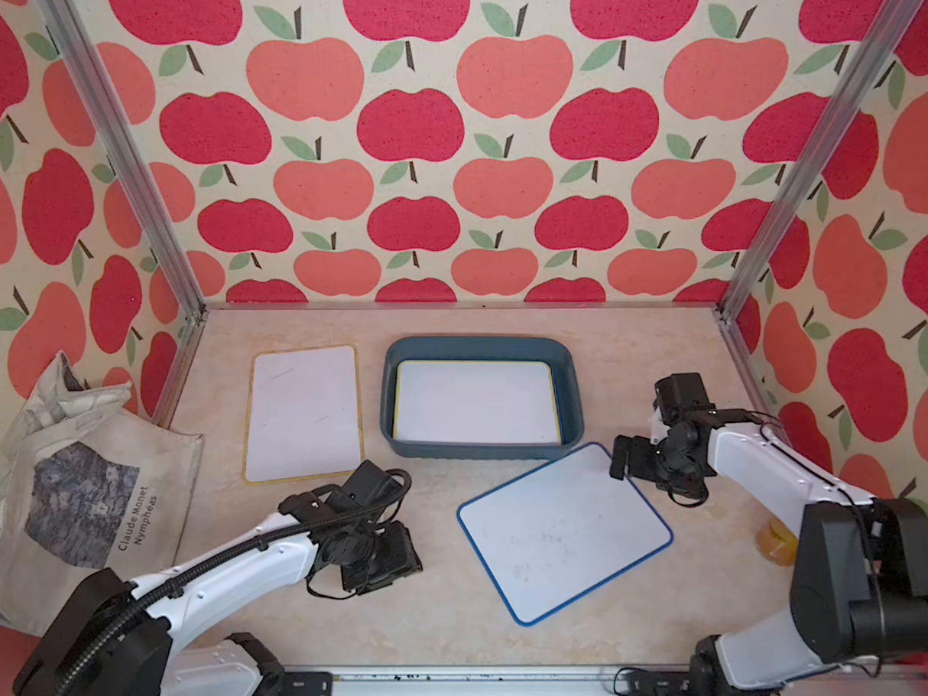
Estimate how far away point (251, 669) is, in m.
0.628
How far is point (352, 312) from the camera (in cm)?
123.5
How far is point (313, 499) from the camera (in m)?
0.638
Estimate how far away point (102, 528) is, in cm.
83.9
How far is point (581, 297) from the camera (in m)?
1.274
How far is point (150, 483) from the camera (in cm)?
91.5
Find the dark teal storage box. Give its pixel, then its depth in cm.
(463, 398), 105.1 cm
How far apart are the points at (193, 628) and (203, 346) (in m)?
0.798
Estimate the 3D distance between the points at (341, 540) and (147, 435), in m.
0.527
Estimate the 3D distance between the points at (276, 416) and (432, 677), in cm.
52.2
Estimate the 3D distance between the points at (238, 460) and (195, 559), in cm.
50.5
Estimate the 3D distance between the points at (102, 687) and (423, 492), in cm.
58.6
